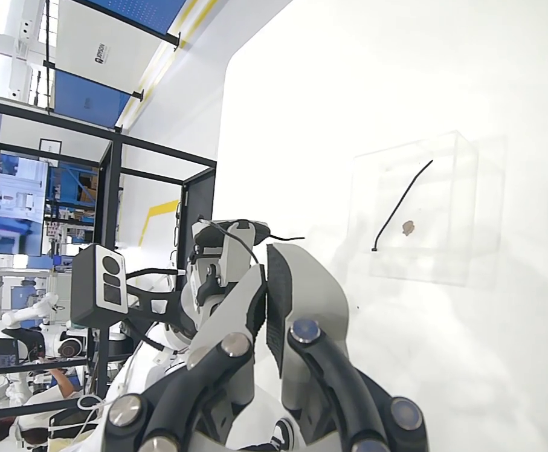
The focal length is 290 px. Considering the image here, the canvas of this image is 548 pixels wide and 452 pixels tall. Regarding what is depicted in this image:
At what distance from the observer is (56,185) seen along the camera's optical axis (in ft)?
12.57

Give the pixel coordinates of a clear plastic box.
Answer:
(464, 170)

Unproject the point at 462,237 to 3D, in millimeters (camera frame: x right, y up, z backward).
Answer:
(159, -12, -238)

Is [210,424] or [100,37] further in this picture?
[100,37]

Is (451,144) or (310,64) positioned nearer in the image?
(451,144)

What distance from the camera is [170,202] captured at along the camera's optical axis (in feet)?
8.88

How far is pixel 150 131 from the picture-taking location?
3464 mm

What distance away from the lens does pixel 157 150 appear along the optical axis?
1.05 m

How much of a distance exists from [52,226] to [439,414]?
4.74 m

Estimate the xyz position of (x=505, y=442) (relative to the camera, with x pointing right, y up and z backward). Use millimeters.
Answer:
(170, -158, -185)

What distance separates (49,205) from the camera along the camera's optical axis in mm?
3761

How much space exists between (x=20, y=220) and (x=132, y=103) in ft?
7.01

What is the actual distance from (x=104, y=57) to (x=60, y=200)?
1.94 meters

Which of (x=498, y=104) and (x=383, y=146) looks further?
(x=383, y=146)

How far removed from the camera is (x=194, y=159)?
3.550 ft

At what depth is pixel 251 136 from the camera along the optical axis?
21.05 inches

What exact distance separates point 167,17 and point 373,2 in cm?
300.3

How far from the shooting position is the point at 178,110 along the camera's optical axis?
2.81 metres
